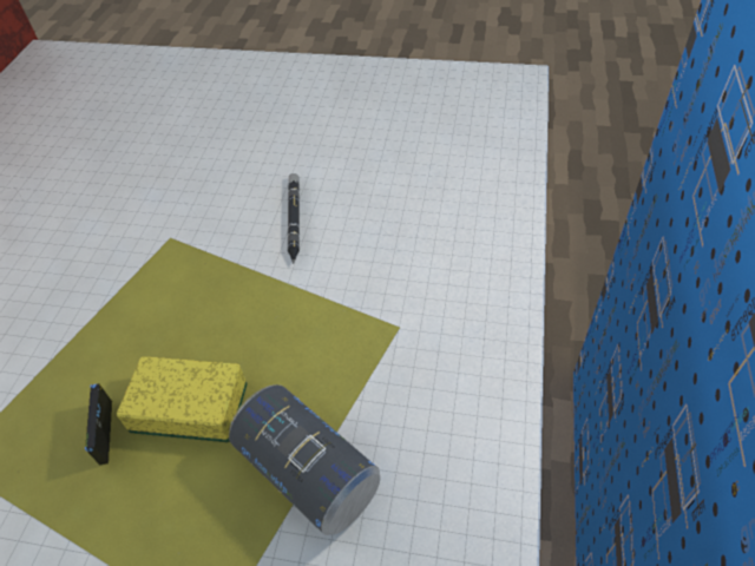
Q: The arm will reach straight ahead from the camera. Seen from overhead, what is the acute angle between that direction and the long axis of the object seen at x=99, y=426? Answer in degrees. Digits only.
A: 9
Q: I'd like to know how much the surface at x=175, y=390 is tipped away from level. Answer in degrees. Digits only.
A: 0
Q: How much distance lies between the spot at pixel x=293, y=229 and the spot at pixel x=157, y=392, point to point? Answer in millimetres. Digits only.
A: 246
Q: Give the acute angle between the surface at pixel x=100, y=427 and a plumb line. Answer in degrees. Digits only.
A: 2
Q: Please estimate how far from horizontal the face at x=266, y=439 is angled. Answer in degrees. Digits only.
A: 30
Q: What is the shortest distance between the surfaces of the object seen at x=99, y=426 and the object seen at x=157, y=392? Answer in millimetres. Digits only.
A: 17
